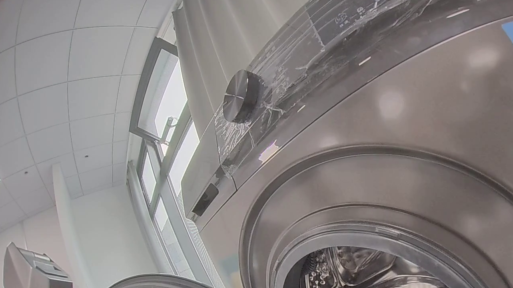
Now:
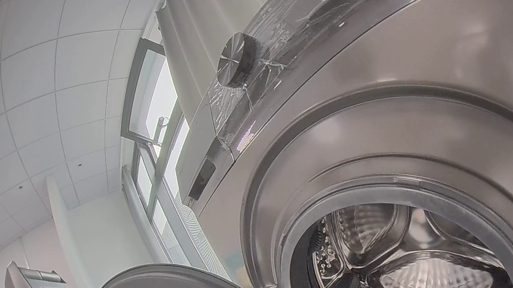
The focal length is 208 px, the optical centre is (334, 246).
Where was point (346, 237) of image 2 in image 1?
[341, 254]
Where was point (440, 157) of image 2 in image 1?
[419, 213]
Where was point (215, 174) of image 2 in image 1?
[218, 197]
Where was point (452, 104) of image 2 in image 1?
[433, 167]
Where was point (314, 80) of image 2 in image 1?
[309, 129]
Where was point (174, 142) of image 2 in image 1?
[181, 142]
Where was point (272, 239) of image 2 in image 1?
[267, 262]
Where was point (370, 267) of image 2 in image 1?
[362, 285]
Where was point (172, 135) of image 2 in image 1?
[180, 135]
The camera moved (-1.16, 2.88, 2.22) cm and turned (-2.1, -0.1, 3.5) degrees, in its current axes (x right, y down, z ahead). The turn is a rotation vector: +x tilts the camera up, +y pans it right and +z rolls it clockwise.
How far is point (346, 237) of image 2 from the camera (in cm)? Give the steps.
Same point in image 1: (341, 254)
Lens distortion: small
Without the rotation = (341, 254) rotated by (2.1, 0.1, -3.5) degrees = (342, 246)
Parallax in y = 246 - 237 = 9 px, too small to triangulate
Depth: about 58.1 cm
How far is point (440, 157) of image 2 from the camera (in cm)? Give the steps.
Same point in image 1: (419, 213)
Lens distortion: too large to triangulate
Depth: about 13.6 cm
